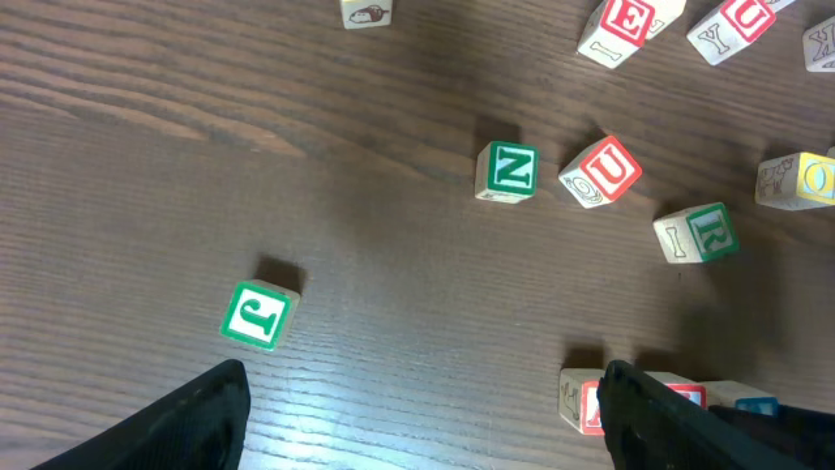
the way the block located at <602, 174> has to move sideways to be horizontally centred in the shot: left.
As seen in the photo, from the gripper the cube located at <509, 161> is off to the right.
